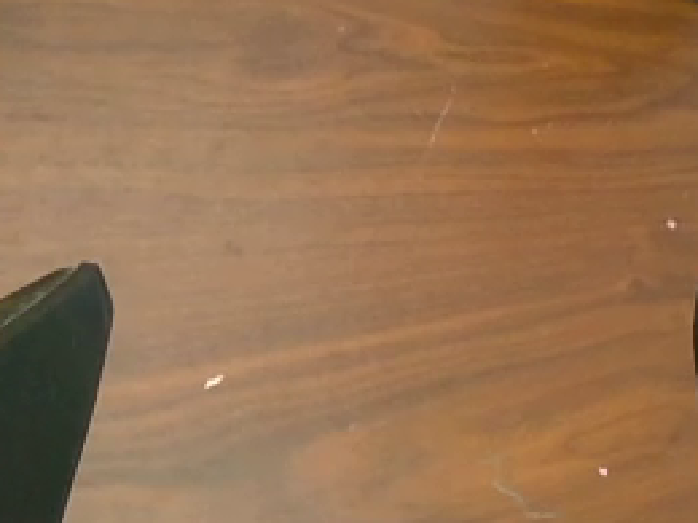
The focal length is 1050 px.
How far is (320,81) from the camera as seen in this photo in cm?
47.4

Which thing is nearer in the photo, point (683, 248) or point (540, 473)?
point (540, 473)

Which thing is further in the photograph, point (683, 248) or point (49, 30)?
point (683, 248)

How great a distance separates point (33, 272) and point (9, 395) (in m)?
0.303

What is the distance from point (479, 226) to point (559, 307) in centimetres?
6.3

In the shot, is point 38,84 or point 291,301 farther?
point 291,301

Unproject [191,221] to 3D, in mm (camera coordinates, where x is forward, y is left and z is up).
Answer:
(442, 64, 18)

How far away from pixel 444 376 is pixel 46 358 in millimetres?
375

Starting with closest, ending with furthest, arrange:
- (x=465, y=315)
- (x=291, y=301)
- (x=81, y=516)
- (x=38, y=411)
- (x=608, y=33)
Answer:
1. (x=38, y=411)
2. (x=81, y=516)
3. (x=291, y=301)
4. (x=465, y=315)
5. (x=608, y=33)

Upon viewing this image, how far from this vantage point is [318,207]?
0.470 metres

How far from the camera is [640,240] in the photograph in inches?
22.08

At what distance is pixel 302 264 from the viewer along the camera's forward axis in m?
0.465

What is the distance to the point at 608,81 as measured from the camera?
0.559 m

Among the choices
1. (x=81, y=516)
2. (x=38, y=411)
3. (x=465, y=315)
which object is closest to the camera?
(x=38, y=411)

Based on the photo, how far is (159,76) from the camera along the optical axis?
0.439m

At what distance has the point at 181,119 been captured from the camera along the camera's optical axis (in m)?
0.443

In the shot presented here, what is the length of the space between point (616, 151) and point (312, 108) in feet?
0.598

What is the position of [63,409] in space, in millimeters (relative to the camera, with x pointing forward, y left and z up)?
(138, 35, -18)

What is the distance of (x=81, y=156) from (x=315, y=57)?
4.52 inches

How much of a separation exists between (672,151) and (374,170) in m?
0.196

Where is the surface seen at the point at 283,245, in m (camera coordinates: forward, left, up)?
(0.461, 0.028, 0.008)

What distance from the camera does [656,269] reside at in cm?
56.5

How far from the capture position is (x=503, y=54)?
1.725 ft
